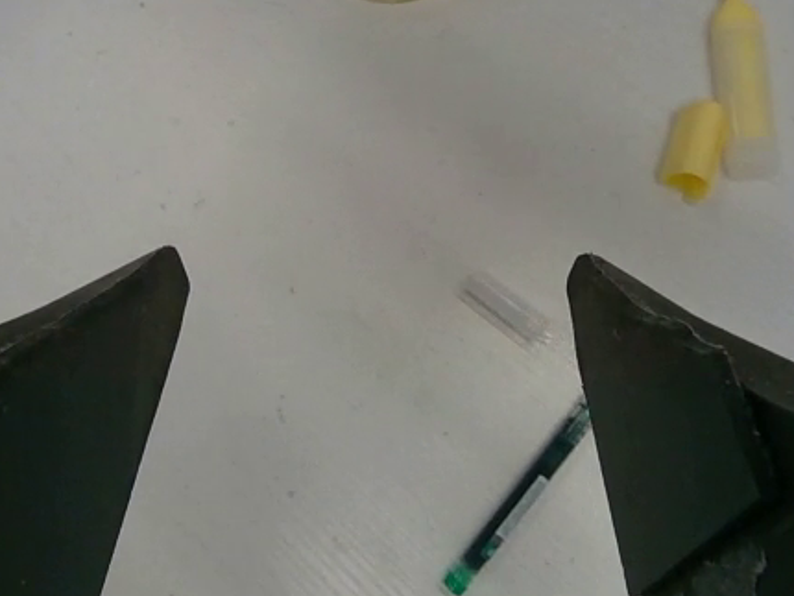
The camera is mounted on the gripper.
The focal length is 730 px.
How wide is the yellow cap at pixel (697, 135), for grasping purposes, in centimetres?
2.2 centimetres
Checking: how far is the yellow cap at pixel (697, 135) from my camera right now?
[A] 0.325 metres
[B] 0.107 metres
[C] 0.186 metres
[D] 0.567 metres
A
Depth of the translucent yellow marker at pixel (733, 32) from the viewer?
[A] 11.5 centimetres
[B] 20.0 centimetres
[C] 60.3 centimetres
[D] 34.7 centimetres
D
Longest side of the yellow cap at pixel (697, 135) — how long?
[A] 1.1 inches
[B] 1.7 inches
B
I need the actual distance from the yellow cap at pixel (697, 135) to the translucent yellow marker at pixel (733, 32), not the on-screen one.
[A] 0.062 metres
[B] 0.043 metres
A
